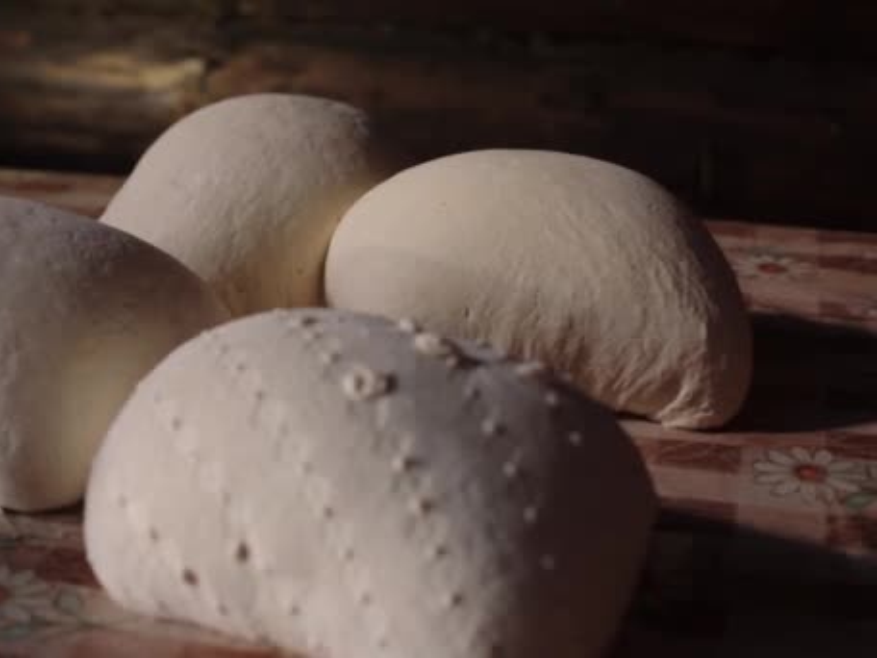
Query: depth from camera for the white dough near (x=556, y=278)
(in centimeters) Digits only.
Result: 91.2
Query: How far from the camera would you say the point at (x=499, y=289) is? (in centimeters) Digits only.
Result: 91.8
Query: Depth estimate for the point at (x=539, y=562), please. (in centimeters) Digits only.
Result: 71.7
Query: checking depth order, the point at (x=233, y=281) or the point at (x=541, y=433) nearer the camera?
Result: point at (x=541, y=433)
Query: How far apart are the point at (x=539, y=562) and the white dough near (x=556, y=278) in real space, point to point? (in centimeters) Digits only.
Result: 22.1
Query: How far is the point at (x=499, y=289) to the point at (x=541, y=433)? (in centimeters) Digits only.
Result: 18.8
